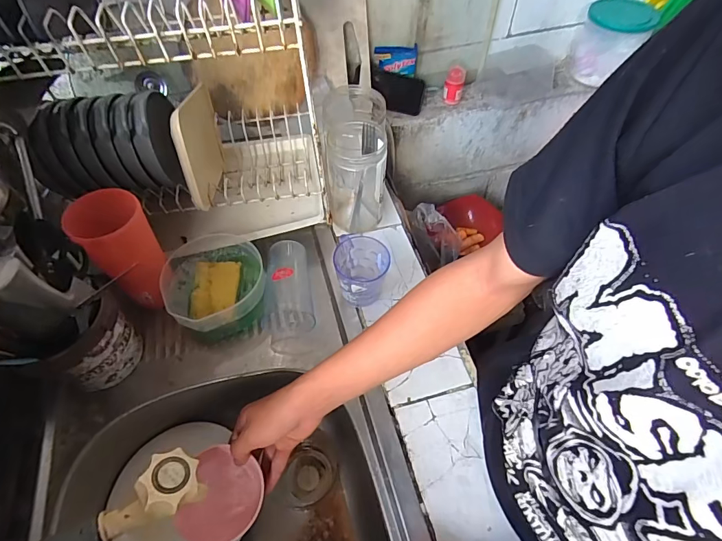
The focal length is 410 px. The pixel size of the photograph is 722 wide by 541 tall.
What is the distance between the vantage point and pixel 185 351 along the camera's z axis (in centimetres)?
59.2

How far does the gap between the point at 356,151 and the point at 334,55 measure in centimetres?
26.3

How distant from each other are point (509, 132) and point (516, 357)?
729 mm

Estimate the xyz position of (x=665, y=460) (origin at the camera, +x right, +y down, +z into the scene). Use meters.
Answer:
(0.168, 0.105, 0.225)

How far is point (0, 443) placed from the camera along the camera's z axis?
0.51 m

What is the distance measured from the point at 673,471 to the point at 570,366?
0.10 m

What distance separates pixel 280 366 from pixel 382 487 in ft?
0.68

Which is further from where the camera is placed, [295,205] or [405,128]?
[405,128]

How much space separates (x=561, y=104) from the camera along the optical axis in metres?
0.98

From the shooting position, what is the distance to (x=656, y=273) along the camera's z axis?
203mm

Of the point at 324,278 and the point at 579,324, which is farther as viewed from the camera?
the point at 324,278

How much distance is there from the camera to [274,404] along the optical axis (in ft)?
1.42

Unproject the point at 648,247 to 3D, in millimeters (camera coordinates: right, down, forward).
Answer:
(145, -12, 206)

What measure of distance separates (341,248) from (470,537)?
15.60 inches

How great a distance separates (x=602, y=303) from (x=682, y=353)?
55 mm

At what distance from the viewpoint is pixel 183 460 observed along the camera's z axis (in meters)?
0.36

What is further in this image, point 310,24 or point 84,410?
point 310,24

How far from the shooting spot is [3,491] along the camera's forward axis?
464mm

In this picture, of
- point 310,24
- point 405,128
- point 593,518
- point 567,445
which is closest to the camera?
point 593,518

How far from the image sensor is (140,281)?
1.876 feet

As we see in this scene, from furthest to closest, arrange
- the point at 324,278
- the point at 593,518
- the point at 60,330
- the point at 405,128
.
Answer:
the point at 405,128 → the point at 324,278 → the point at 60,330 → the point at 593,518

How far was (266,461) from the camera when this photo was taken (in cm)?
47.4

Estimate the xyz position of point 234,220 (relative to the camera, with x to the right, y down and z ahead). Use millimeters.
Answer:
(-215, -85, 691)
